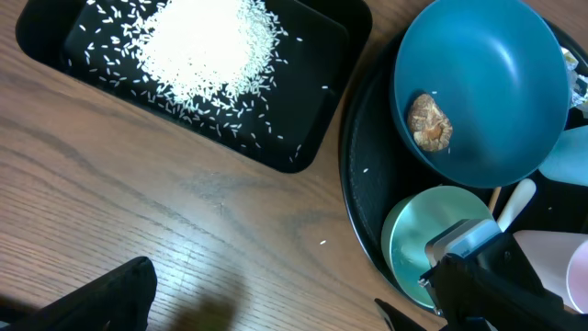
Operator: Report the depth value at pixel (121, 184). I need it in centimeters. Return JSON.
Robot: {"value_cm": 29.0}
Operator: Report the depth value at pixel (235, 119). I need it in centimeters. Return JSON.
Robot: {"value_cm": 30.5}
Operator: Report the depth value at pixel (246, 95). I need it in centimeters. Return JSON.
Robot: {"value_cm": 30.7}
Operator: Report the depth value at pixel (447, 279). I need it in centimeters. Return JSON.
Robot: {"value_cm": 8.9}
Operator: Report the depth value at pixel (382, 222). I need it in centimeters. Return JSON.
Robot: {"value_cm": 32.8}
